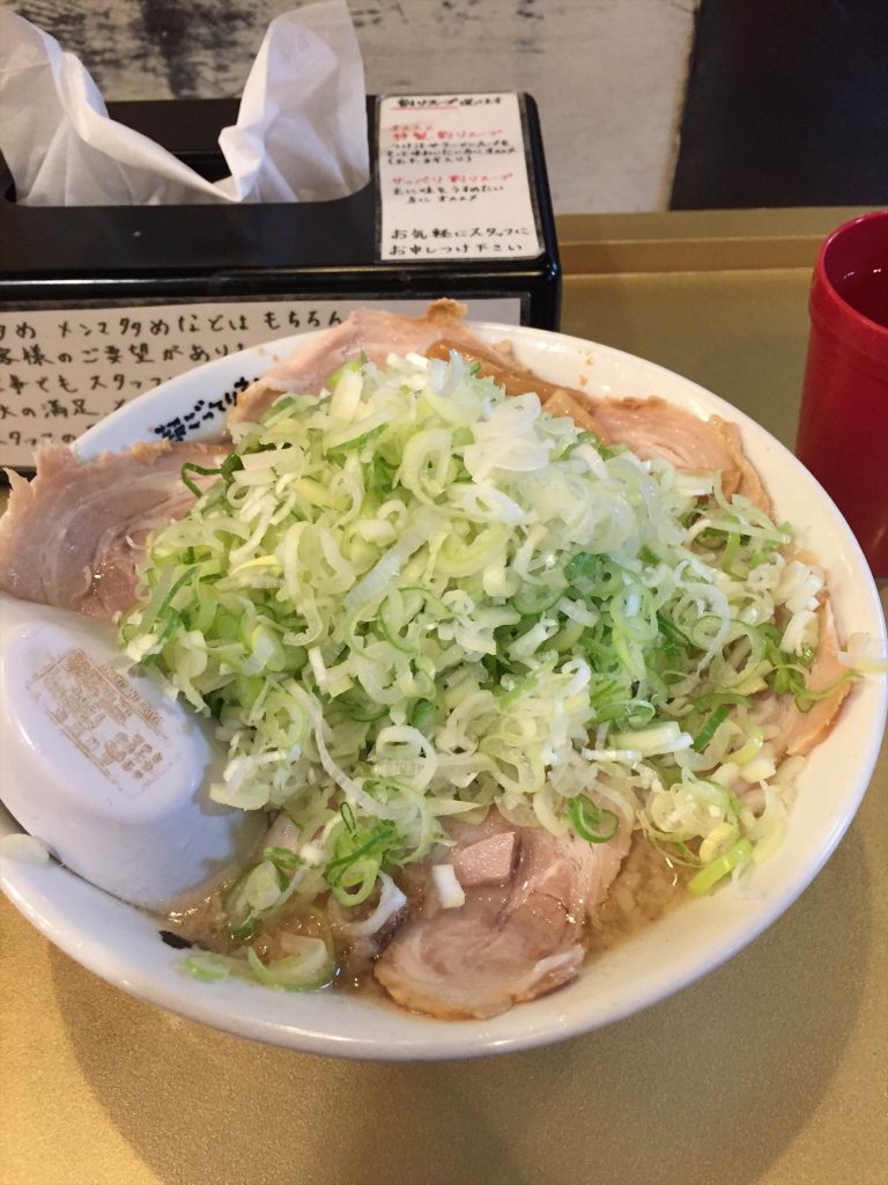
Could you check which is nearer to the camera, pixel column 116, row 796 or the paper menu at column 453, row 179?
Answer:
I'd say pixel column 116, row 796.
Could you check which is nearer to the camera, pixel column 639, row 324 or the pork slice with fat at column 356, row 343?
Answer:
I'd say the pork slice with fat at column 356, row 343.
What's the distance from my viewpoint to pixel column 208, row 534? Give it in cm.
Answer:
It's about 35.5 cm away.
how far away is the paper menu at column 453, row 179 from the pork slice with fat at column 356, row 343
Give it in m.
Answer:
Roughly 0.091 m in a straight line.
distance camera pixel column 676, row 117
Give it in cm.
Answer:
Roughly 58.7 cm from the viewpoint.
